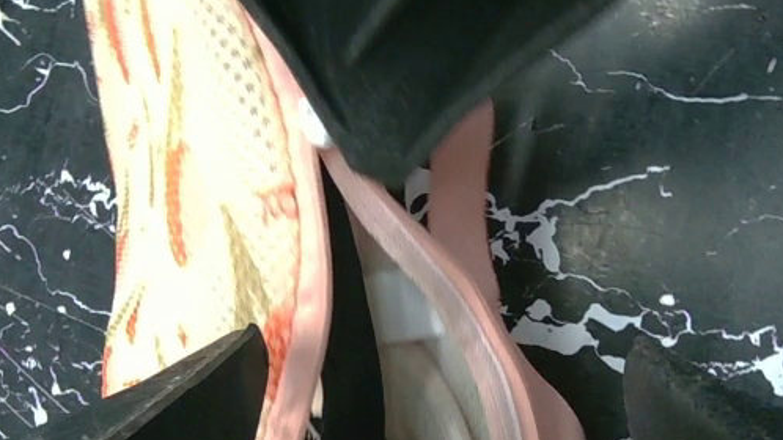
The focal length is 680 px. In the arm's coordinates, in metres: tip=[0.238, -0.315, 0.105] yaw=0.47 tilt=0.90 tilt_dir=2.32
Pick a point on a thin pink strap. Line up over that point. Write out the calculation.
Thin pink strap: at (459, 162)
Spot straight below the gripper: (537, 314)
Error right in the image: about -0.018 m
Error up in the image: about 0.050 m
Image right, in the arm's axes = (cos(yaw), sin(yaw)) = (cos(0.47), sin(0.47)) = (0.892, 0.453)
Image up, in the arm's axes = (-sin(yaw), cos(yaw)) = (-0.453, 0.892)
Move = error right * image right + error up * image up = -0.018 * (0.892, 0.453) + 0.050 * (-0.453, 0.892) = (-0.039, 0.036) m
Target = tip + move = (0.238, -0.315) + (-0.039, 0.036) = (0.199, -0.279) m
Length of the move = sqrt((-0.039)^2 + 0.036^2) = 0.053 m
Already lined up (within 0.02 m)? 0.053 >= 0.02, so no
